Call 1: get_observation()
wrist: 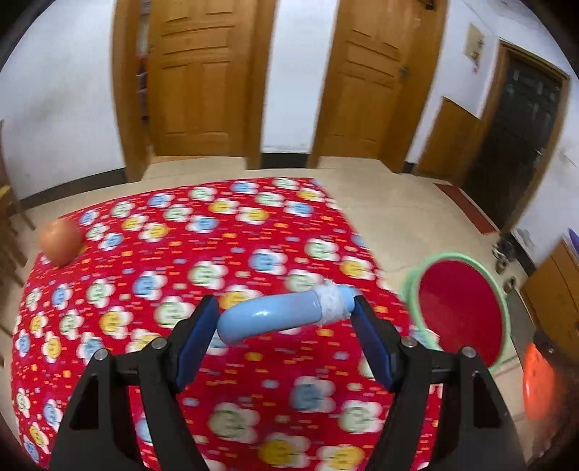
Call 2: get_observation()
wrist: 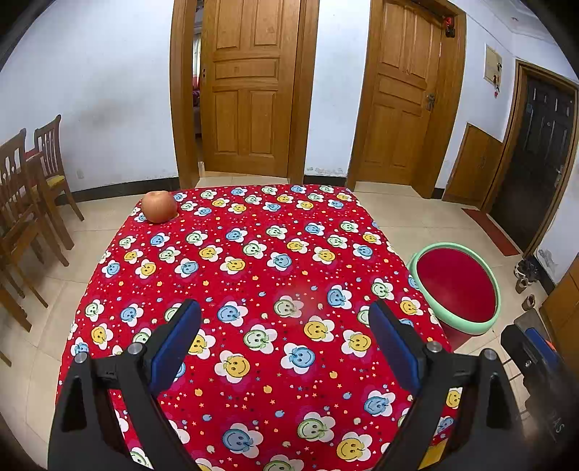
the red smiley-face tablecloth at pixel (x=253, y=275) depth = 31.9 cm
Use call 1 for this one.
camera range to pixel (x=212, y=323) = 9.9 cm
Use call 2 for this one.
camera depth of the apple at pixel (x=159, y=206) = 38.1 cm
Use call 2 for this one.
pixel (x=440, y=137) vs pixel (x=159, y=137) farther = pixel (x=440, y=137)
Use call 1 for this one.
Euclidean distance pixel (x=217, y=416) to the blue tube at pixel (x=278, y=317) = 13.1 cm
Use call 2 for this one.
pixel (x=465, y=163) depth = 160.6 cm
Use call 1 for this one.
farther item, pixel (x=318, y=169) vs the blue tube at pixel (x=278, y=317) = pixel (x=318, y=169)
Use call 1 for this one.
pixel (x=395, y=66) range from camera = 127.5 cm
